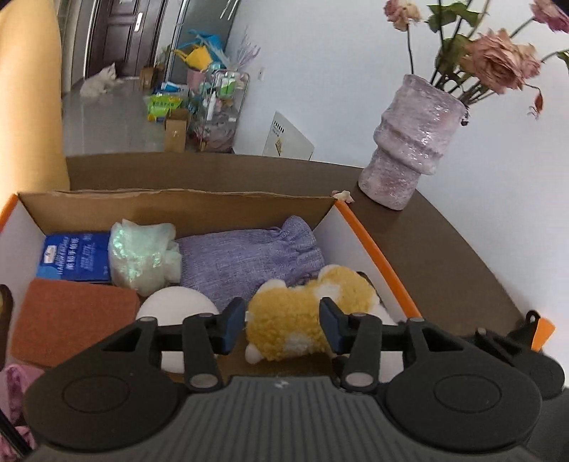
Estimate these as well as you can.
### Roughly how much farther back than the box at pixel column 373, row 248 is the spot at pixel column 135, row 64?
approximately 275.0 cm

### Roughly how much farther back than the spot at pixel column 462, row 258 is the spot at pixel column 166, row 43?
approximately 243.4 cm

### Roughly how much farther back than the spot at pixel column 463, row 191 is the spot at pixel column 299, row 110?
approximately 61.4 cm

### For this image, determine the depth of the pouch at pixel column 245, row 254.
approximately 22.3 cm

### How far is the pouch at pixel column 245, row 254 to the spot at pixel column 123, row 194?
approximately 11.9 cm

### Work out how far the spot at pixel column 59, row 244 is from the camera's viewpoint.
approximately 17.3 cm

